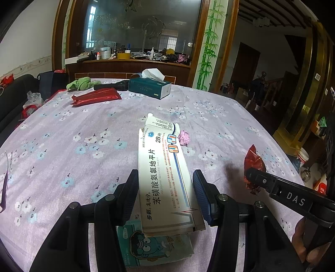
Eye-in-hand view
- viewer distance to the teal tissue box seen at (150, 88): 0.428 meters
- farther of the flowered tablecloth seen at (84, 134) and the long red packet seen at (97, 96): the long red packet
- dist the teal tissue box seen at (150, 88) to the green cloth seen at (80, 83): 0.306 meters
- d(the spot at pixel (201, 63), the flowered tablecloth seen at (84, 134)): 1.138 meters
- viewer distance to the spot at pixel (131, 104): 0.375 meters
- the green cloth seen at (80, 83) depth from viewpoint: 0.415 meters
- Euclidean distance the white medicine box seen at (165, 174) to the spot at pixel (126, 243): 0.085 meters
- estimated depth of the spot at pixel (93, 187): 0.154 meters
